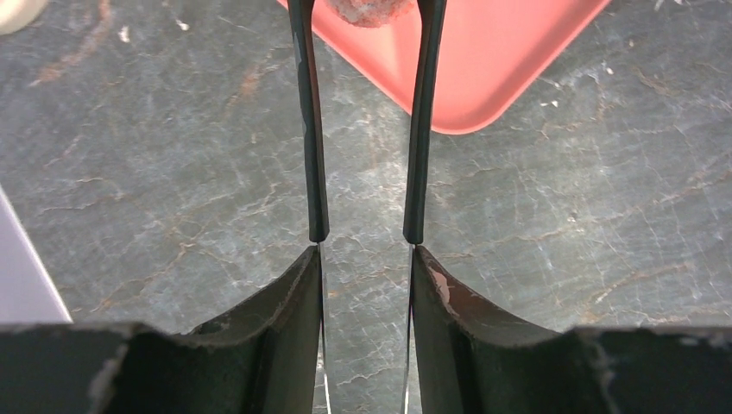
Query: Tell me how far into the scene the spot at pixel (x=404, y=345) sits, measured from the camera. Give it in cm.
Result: 30.3 cm
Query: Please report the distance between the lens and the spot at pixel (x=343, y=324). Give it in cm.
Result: 30.8 cm
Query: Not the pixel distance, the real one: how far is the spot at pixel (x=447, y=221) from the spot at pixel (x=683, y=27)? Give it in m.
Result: 0.164 m
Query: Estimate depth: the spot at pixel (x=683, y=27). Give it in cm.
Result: 19.2 cm
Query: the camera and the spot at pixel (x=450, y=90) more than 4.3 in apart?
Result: yes
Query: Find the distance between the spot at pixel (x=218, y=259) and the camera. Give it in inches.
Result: 12.2 in
